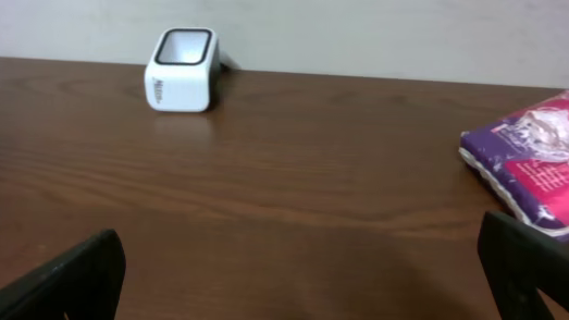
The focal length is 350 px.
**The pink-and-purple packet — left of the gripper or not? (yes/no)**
No

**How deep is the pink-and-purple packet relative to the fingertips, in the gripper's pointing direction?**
Around 19.0 cm

